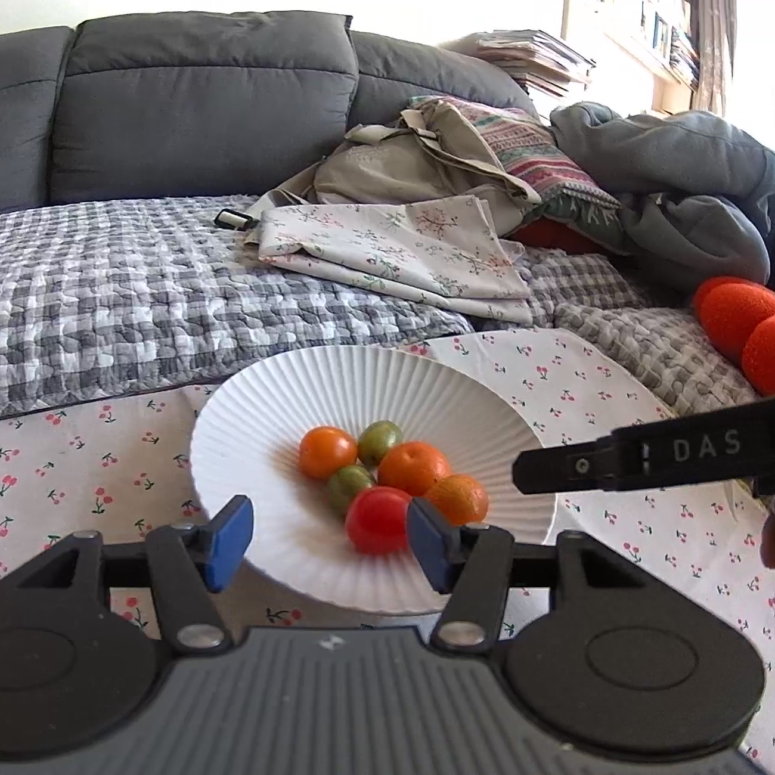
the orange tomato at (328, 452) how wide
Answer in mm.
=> 35 millimetres
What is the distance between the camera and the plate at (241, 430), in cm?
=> 26.7 centimetres
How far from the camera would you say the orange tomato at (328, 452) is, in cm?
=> 26.0 centimetres
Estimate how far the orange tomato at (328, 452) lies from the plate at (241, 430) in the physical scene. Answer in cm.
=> 5.5 centimetres
